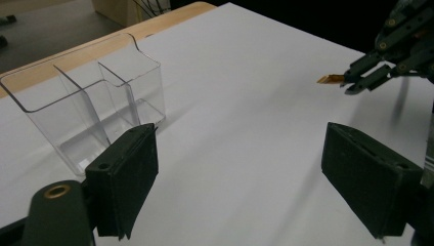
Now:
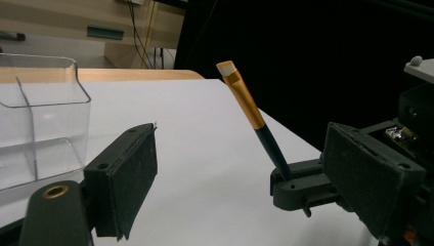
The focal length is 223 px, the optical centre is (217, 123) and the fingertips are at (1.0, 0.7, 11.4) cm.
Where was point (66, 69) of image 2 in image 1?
[126, 42]
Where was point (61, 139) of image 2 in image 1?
[139, 100]
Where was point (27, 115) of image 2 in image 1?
[128, 88]
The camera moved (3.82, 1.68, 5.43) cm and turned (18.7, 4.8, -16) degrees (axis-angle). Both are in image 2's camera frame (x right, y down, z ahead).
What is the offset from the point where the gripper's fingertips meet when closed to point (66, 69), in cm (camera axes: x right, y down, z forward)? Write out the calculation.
Match in image 1: (126, 42)
Lens distortion: small
With the camera's turn undone = (126, 42) rotated by (-18.7, -4.8, 16) degrees = (127, 93)
Parallax in x = 127 - 66 = 61 px
Pixels from centre = 127 - 217 = -90 px
Depth = (focal length × move right - pixels from centre × move ahead) / parallax = (223 × 3.82 - (-90) × 5.43) / 61 = (851.86 - (-488.7)) / 61 = 1340.56 / 61 = 22.0 cm
Right of the camera ≈ -15.1 cm
Down from the camera ≈ -5.4 cm
Offset = (right, down, depth) - fingertips = (-15.1, -5.4, 22.0) - (1.0, 0.7, 11.4) = (-16.1, -6.1, 10.6) cm
Between the fingers? no
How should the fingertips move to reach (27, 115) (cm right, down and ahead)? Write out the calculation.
Match in image 1: (128, 88)
Lens distortion: small
With the camera's turn undone = (128, 88) rotated by (-18.7, -4.8, 16) degrees = (111, 134)
Parallax in x = 111 - 27 = 84 px
Pixels from centre = 111 - 217 = -106 px
Depth = (focal length × move right - pixels from centre × move ahead) / parallax = (223 × 3.82 - (-106) × 5.43) / 84 = (851.86 - (-575.58)) / 84 = 1427.44 / 84 = 17.0 cm
Right of the camera ≈ -14.7 cm
Down from the camera ≈ -0.6 cm
Offset = (right, down, depth) - fingertips = (-14.7, -0.6, 17.0) - (1.0, 0.7, 11.4) = (-15.7, -1.3, 5.6) cm
Between the fingers? no
